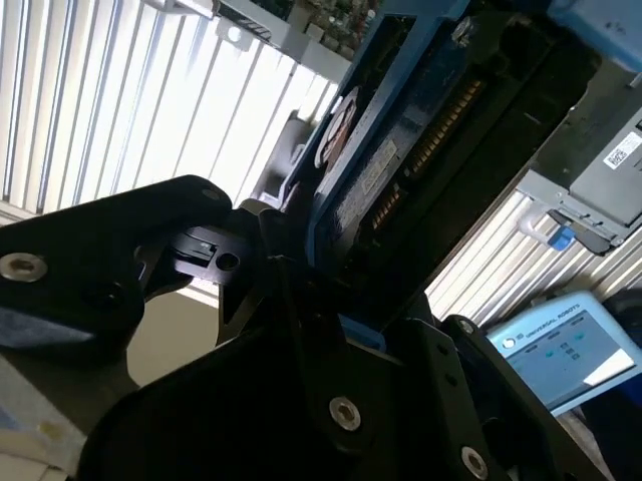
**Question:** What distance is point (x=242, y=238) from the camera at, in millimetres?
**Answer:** Approximately 109 millimetres.

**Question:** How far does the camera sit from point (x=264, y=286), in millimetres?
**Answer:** I'd estimate 97 millimetres.

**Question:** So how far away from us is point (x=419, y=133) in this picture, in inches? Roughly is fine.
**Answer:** Roughly 4 inches from the viewpoint.

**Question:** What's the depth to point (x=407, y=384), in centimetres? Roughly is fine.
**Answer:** Looks like 9 centimetres.

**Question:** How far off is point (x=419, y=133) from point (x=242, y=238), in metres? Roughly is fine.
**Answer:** It comes to 0.05 metres.

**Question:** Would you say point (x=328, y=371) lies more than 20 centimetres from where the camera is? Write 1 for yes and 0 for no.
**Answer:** 0

